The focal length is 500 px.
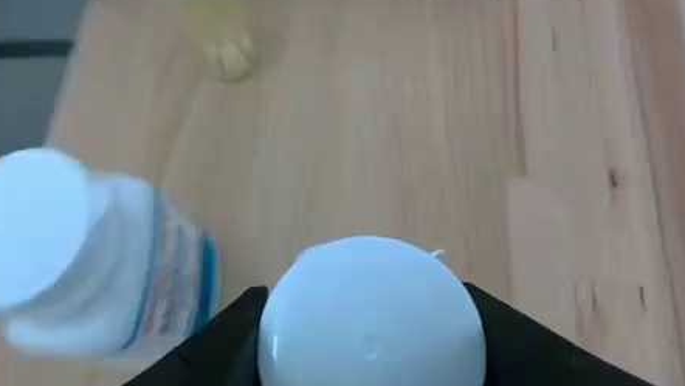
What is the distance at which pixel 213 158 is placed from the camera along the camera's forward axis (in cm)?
20.5

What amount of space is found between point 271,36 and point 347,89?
47 mm

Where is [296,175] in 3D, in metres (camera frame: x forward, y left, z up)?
(0.197, 0.018, 0.007)

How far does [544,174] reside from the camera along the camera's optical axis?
0.34m

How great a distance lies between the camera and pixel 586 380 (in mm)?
66

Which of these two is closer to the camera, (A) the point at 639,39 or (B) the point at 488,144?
(B) the point at 488,144

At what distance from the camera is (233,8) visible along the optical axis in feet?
0.64

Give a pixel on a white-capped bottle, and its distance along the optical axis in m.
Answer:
[371,346], 0.081 m

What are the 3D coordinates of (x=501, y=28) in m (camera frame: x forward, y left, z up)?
(0.400, -0.120, 0.125)

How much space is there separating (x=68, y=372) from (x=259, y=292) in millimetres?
118

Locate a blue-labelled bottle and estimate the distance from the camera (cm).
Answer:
(79, 259), 10.4 cm

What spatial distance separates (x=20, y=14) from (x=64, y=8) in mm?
160

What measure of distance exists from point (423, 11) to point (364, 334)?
17.8 centimetres

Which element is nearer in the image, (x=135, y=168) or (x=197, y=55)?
(x=135, y=168)

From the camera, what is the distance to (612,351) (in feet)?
0.96

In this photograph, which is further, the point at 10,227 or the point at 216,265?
the point at 216,265

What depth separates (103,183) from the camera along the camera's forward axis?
0.12 meters

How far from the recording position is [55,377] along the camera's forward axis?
0.565 feet

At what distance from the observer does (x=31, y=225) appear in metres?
0.10
